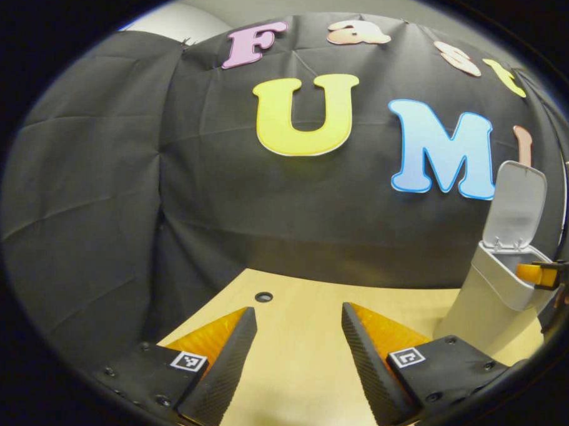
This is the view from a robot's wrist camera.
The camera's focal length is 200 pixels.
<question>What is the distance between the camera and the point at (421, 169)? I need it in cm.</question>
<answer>45.4cm</answer>
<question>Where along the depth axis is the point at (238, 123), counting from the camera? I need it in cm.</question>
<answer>64.5cm</answer>
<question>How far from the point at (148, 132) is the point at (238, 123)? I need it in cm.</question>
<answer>47.8cm</answer>
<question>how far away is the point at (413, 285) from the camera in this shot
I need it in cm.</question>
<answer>53.8cm</answer>
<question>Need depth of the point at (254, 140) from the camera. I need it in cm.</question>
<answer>63.7cm</answer>
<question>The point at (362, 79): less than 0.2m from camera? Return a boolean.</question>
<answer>false</answer>
